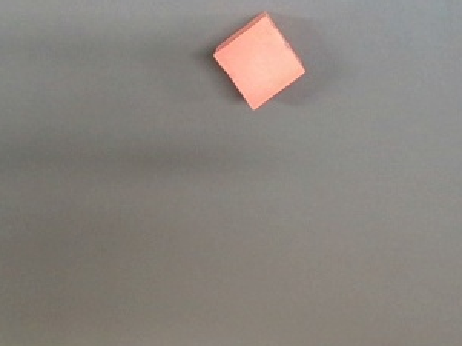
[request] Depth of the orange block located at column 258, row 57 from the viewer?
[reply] 21.2 inches
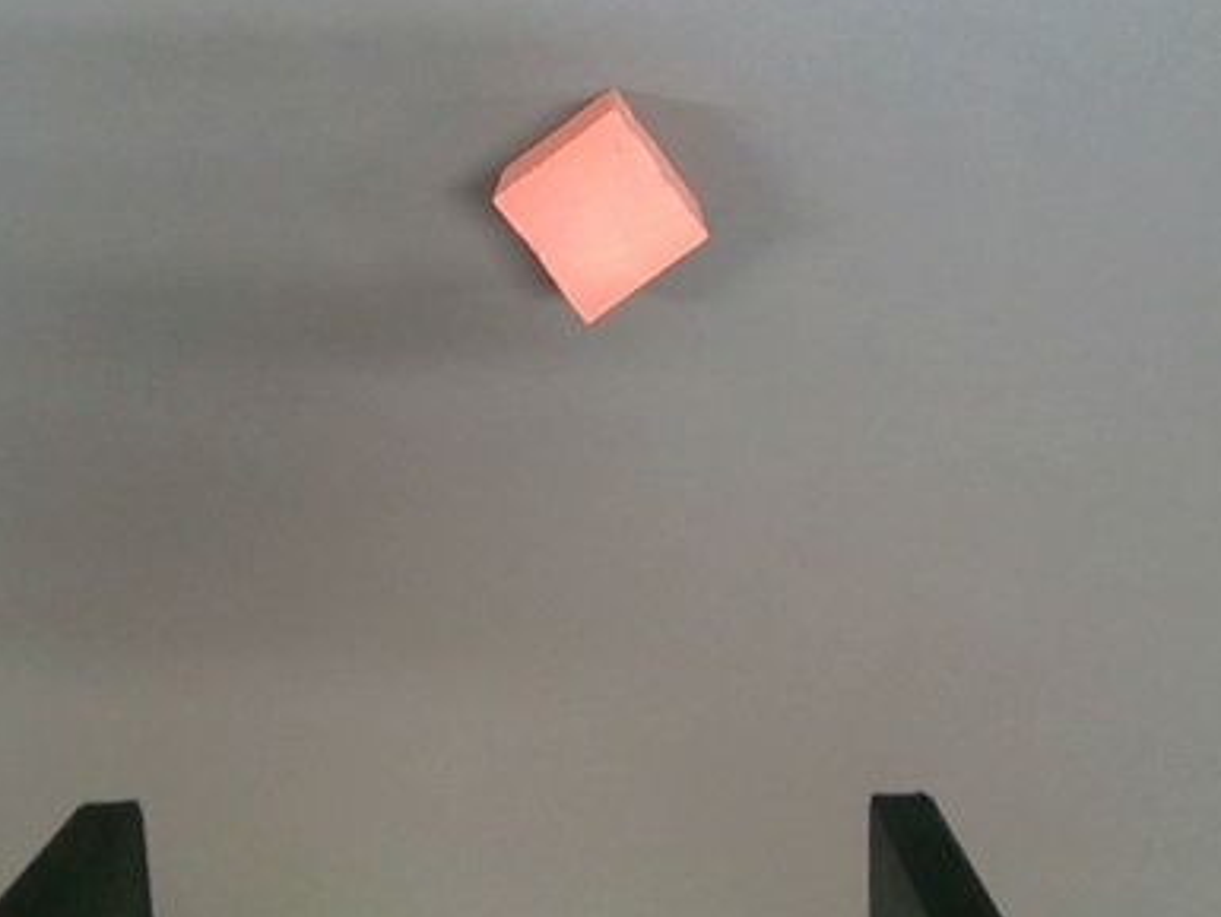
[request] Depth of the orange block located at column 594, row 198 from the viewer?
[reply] 18.8 inches
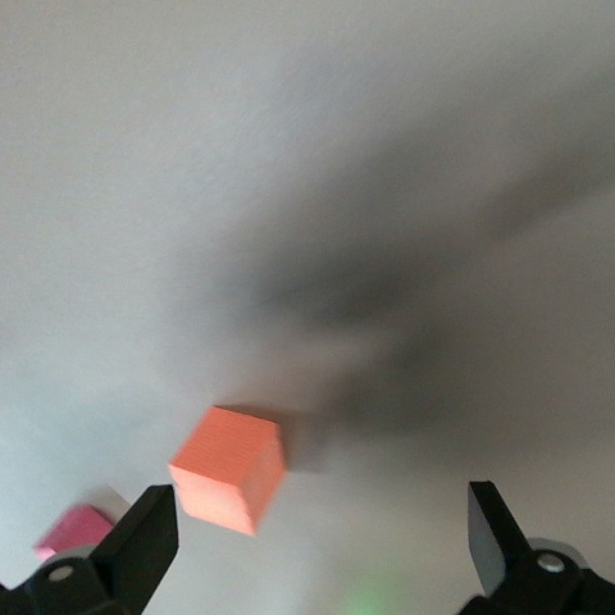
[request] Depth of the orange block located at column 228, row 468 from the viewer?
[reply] 14.1 inches
